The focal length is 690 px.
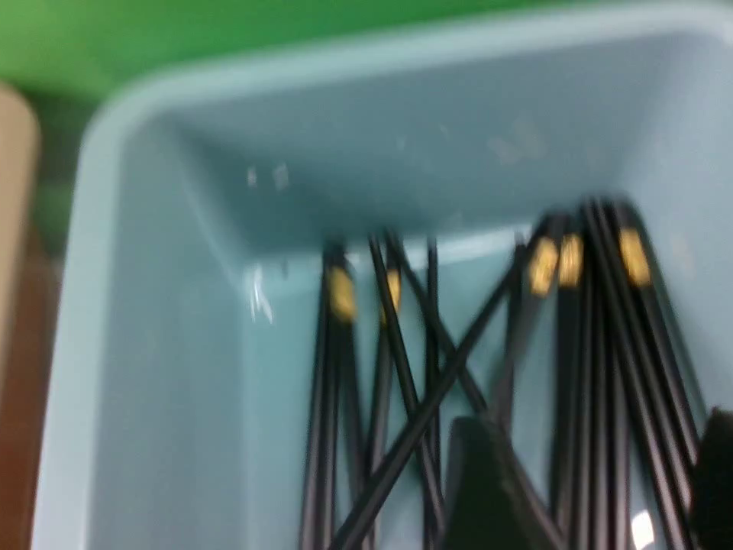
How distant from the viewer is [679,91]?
23.4cm

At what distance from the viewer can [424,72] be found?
221mm

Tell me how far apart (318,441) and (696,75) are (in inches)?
6.84

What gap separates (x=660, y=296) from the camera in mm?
257

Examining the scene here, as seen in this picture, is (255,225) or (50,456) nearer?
(50,456)

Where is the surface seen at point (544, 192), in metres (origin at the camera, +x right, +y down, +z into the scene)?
(0.068, -0.031, 0.268)

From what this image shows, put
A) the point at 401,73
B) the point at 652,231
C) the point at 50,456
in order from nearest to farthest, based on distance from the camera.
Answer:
the point at 50,456 → the point at 401,73 → the point at 652,231

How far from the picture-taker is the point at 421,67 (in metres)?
0.22

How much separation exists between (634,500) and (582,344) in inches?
2.10

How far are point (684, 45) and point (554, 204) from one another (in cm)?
7.2

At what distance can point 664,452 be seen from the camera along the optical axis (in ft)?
0.74

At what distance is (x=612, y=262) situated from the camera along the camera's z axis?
0.26 metres

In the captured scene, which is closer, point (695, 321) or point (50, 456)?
point (50, 456)

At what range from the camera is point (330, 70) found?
8.63 inches

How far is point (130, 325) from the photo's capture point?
7.92 inches

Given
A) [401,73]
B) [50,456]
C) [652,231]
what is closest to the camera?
[50,456]

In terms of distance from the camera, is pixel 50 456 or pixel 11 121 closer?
pixel 50 456

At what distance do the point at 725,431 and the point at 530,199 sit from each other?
17.5cm

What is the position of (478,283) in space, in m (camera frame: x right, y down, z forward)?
(0.043, 0.003, 0.268)

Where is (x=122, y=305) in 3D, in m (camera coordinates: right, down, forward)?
(-0.070, 0.009, 0.198)

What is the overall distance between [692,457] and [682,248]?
75 mm

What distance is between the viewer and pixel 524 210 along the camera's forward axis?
10.79 inches

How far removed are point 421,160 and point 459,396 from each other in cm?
8.6
